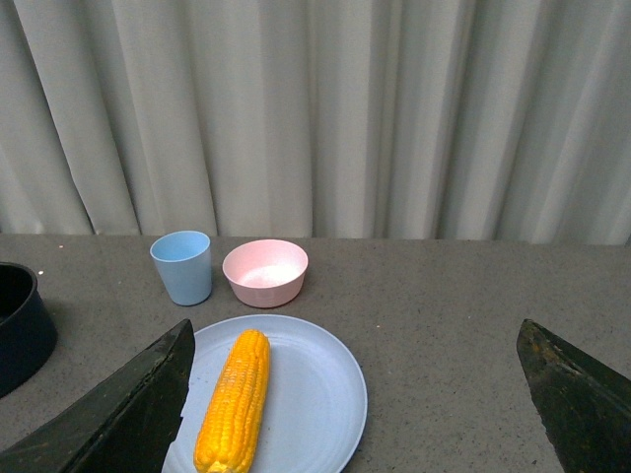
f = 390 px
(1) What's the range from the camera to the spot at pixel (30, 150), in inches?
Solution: Its depth is about 24.8 inches.
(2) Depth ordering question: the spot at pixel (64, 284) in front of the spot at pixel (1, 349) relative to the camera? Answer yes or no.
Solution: No.
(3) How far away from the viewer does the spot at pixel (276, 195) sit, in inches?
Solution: The camera is 25.9 inches from the spot at pixel (276, 195).
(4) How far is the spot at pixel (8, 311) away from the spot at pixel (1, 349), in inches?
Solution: About 5.4 inches, straight-line.
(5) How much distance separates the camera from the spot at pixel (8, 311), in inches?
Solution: About 20.0 inches.
